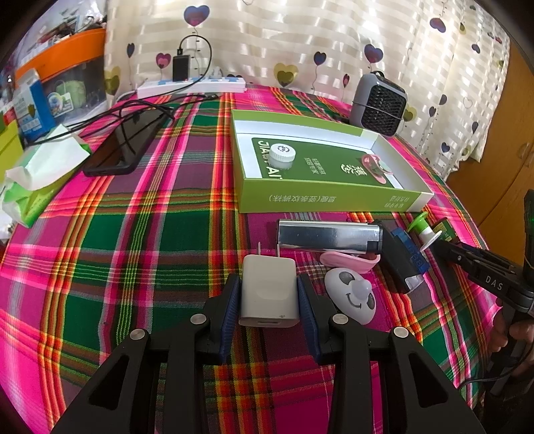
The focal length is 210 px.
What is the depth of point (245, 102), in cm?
34.5
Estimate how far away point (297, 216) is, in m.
0.17
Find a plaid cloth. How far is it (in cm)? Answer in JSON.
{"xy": [140, 240], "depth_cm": 13.3}
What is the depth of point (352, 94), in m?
0.52
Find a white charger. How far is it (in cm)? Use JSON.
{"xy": [269, 295], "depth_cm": 10.6}
